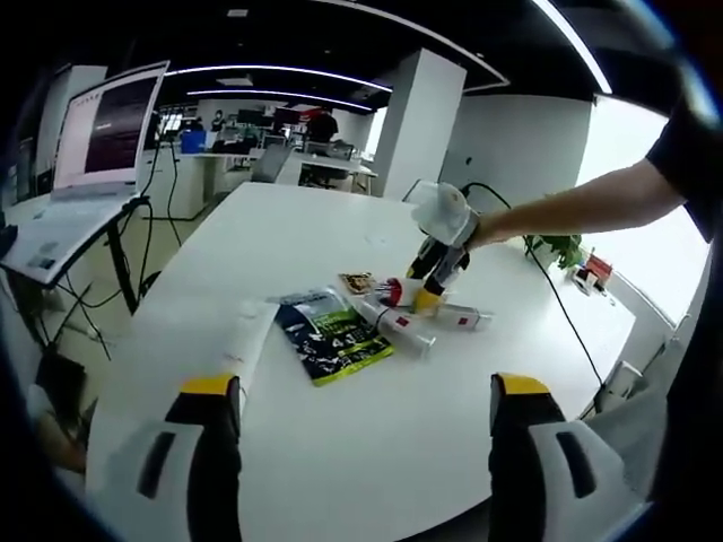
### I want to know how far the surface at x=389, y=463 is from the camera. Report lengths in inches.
Maybe 6.7 inches.

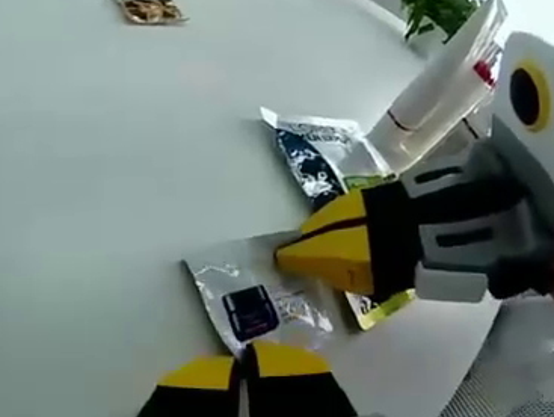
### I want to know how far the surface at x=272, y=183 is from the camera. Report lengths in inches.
Maybe 7.5 inches.

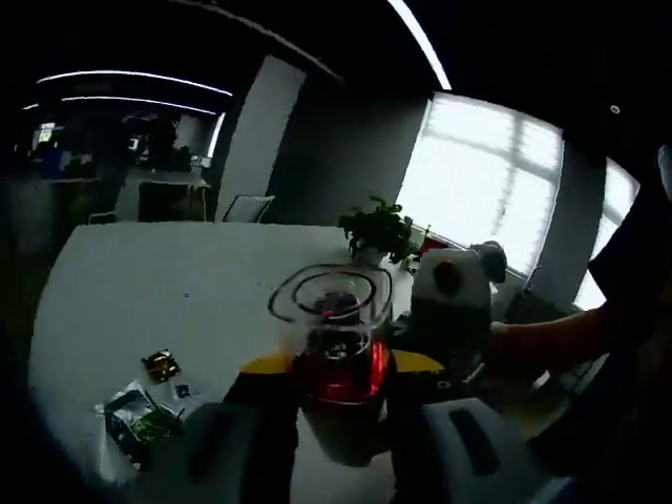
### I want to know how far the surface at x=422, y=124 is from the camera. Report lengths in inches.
Maybe 89.0 inches.

